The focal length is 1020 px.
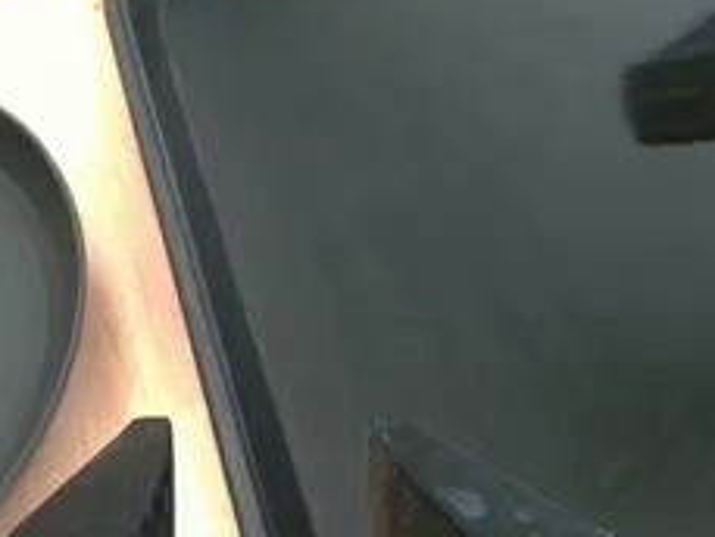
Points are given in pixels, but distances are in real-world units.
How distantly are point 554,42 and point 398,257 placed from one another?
12.7cm

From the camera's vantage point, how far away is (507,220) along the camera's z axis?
0.39 meters

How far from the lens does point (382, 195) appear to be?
1.292 feet

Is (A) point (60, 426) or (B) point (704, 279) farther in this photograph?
(B) point (704, 279)

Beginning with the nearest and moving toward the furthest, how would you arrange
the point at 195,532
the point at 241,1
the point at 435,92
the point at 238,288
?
the point at 195,532 → the point at 238,288 → the point at 435,92 → the point at 241,1

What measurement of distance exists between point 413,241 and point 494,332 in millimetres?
47

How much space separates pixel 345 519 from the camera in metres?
0.32

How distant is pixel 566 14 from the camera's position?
1.473 ft

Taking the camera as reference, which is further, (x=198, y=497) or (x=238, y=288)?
(x=238, y=288)

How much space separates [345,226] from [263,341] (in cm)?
5.8

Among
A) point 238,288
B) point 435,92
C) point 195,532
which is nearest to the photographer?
point 195,532

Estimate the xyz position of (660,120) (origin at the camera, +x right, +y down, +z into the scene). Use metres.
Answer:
(0.067, -0.033, 0.244)

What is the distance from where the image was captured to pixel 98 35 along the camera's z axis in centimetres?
45.3

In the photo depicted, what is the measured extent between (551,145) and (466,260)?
0.06m

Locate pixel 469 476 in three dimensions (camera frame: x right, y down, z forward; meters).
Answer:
(0.009, 0.018, 0.092)

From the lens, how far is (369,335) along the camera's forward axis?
0.36 meters

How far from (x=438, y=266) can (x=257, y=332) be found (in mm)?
70

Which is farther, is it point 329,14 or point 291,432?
point 329,14

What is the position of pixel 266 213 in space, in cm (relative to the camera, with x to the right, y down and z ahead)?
(-3.6, -2.1, 38.9)

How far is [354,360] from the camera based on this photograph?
0.35 metres

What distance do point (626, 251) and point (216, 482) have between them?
166 mm

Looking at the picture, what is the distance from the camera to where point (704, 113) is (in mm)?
239

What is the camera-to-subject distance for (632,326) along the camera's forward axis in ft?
1.18
